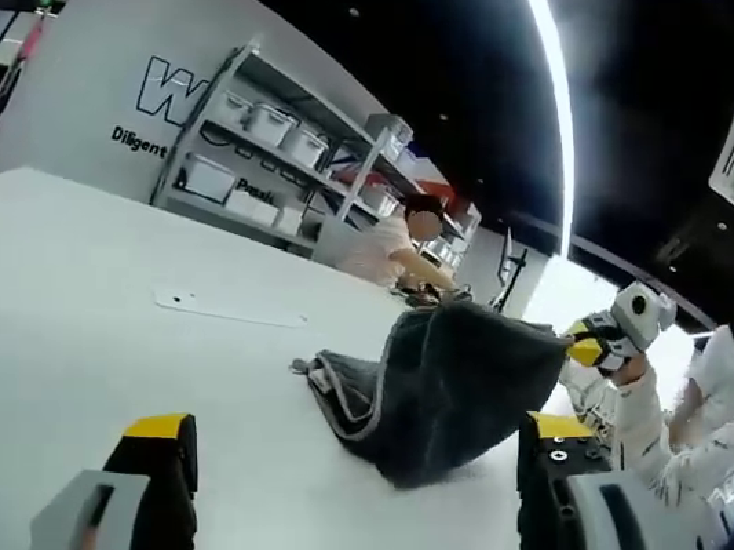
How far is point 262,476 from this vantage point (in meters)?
0.15

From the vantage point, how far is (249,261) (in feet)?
2.24

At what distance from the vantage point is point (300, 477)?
0.16m

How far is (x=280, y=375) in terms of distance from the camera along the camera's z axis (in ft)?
0.92

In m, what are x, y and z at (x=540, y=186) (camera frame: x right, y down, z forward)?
(2.538, -1.310, 3.561)

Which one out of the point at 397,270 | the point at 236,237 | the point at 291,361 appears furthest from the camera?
the point at 397,270

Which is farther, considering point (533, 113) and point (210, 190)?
point (533, 113)

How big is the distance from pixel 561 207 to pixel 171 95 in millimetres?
5112

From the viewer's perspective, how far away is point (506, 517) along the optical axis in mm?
182

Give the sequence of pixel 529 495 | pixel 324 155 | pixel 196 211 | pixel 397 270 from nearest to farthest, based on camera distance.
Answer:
1. pixel 529 495
2. pixel 397 270
3. pixel 196 211
4. pixel 324 155

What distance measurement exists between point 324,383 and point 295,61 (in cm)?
296.6

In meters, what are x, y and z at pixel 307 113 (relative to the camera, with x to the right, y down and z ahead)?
(-0.558, -1.578, 2.480)

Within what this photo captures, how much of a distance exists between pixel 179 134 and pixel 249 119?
26.90 inches

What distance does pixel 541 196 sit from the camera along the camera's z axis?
12.522 feet

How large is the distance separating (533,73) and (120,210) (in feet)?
9.27

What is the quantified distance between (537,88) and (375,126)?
1.76 m

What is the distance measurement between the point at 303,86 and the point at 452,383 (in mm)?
2329

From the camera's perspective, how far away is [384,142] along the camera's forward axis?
271.6 centimetres

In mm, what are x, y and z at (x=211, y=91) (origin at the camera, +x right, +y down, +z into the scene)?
(-1223, -1500, 1746)

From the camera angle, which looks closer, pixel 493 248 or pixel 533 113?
pixel 533 113

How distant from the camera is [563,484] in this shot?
2.00 inches

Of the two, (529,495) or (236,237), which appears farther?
(236,237)

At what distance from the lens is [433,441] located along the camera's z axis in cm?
20.4
